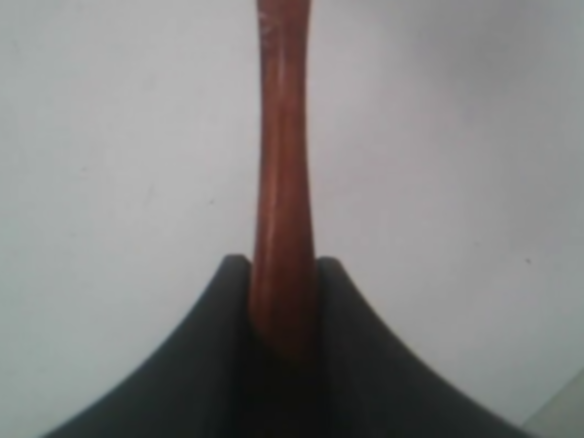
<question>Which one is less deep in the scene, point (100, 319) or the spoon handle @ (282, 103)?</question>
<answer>The spoon handle @ (282, 103)</answer>
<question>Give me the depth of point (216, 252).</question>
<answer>25.4 cm</answer>
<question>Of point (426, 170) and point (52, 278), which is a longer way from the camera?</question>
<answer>Point (426, 170)</answer>
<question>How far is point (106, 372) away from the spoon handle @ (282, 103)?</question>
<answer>21.2 cm</answer>
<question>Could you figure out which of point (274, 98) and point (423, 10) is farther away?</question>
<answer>Point (423, 10)</answer>
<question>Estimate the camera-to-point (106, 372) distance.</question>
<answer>26.3 cm</answer>
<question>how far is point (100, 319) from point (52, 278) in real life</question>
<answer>3.0 cm</answer>
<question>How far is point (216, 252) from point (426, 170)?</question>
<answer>11.3 cm</answer>
